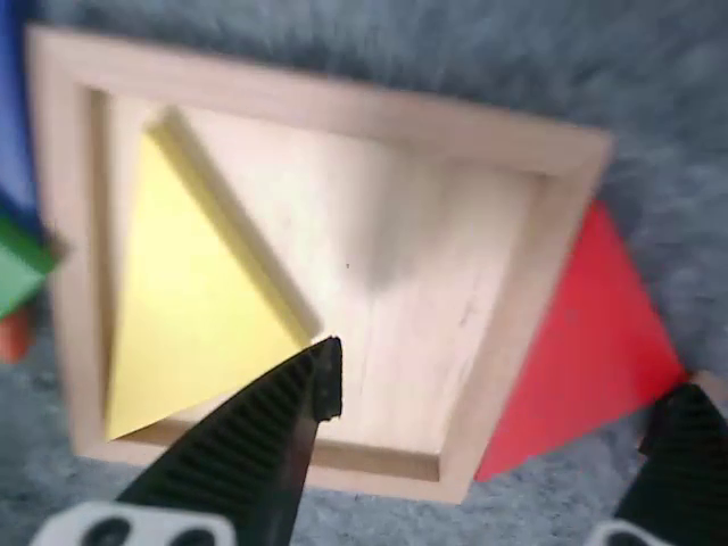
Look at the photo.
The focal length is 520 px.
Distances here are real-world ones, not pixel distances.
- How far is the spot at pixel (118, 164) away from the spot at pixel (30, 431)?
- About 0.109 m
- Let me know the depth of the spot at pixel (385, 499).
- About 0.177 m
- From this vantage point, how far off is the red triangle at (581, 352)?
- About 0.142 m
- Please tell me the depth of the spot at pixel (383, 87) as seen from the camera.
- About 0.114 m
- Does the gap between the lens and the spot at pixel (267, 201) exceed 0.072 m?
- Yes
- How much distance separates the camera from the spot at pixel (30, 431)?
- About 0.176 m
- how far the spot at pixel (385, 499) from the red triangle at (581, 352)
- About 0.084 m
